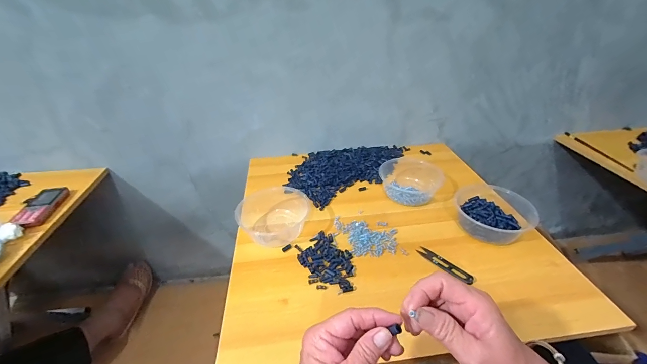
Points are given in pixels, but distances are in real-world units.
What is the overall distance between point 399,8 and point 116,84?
652 mm

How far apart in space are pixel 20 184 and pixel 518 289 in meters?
1.10

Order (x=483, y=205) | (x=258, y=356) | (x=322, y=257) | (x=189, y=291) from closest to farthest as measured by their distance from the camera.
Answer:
(x=258, y=356), (x=322, y=257), (x=483, y=205), (x=189, y=291)

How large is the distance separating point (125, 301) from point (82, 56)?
2.332 feet

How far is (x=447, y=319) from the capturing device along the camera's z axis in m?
0.23

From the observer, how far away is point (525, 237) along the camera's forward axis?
0.55 m

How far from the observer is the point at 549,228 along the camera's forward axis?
3.479 feet

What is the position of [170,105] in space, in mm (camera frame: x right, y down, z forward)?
(-371, -184, 701)

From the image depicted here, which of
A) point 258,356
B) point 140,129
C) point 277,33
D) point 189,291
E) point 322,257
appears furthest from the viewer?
point 189,291

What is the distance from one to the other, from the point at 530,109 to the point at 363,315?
32.14 inches

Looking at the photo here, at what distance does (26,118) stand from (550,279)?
113.5cm

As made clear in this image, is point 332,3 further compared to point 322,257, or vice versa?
point 332,3

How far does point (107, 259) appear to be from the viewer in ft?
3.32

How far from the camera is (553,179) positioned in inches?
36.90

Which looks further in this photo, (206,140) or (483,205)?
(206,140)

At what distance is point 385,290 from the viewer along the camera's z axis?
45.9 centimetres

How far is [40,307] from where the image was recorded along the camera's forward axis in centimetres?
94.3

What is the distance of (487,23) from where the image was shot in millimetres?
654

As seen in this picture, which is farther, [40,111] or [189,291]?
[189,291]

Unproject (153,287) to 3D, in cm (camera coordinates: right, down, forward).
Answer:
(-57.9, 35.9, 98.9)

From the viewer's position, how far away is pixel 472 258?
0.51m

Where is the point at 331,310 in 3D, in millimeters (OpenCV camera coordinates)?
(12, 194, 437)

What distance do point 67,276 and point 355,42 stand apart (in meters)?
1.18
